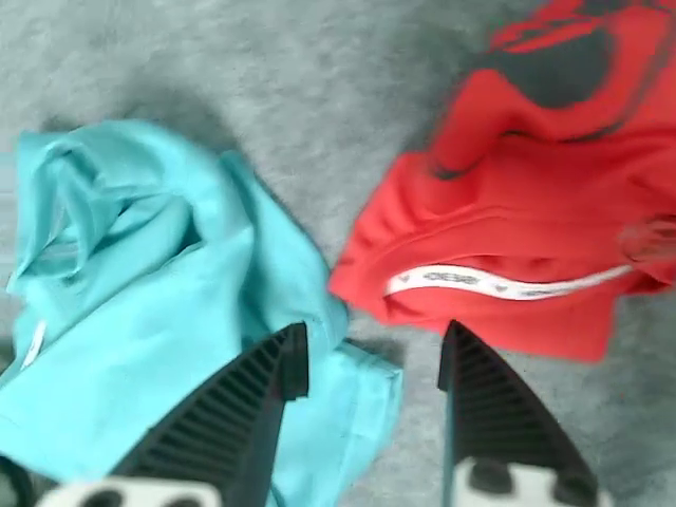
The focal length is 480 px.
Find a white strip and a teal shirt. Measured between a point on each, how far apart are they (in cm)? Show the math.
White strip: at (496, 279), depth: about 21.0 cm
Teal shirt: at (160, 306), depth: about 21.7 cm
Difference across the image: about 15.1 cm
Depth difference = 21.7 - 21.0 = 0.7 cm
Distance = sqrt(difference across the image^2 + depth difference^2) = sqrt(15.1^2 + 0.7^2) = 15.1 cm
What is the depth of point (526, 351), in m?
0.225
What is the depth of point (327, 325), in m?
0.232
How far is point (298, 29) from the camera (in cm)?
22.1
